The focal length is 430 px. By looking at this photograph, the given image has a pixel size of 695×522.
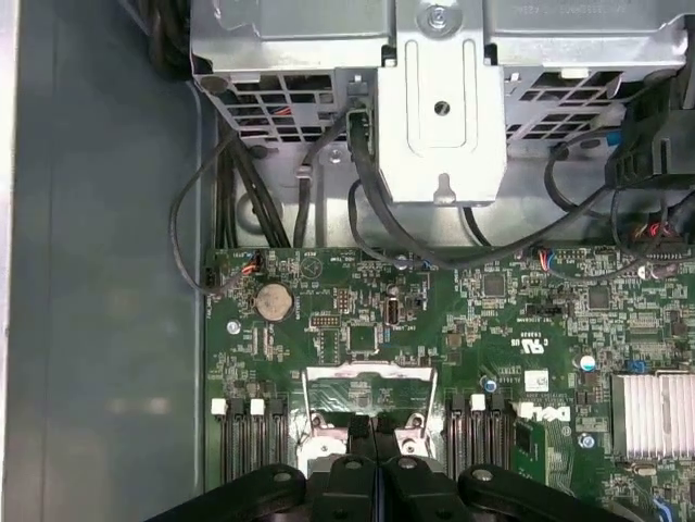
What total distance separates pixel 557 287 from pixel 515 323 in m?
0.031

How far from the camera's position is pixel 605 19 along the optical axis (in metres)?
0.164

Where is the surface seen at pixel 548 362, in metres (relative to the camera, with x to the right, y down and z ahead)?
(0.113, 0.054, 0.237)

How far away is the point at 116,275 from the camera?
0.524ft

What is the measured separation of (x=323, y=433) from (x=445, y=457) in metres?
0.068

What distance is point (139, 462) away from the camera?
6.84 inches

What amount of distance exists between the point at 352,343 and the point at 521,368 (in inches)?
3.73

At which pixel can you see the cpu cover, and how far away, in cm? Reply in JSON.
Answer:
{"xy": [369, 376], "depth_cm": 23.9}

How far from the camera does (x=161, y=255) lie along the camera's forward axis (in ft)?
0.645

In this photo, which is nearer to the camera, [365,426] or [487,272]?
[365,426]

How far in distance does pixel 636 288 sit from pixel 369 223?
15.4 cm

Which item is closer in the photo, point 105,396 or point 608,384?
point 105,396

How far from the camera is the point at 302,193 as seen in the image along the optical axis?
0.258 m

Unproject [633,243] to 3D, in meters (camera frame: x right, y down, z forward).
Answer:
(0.158, -0.012, 0.233)

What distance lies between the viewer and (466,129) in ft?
0.531

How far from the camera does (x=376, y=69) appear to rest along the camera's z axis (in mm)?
167

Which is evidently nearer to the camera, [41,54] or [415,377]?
[41,54]

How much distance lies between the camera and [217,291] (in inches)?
8.97
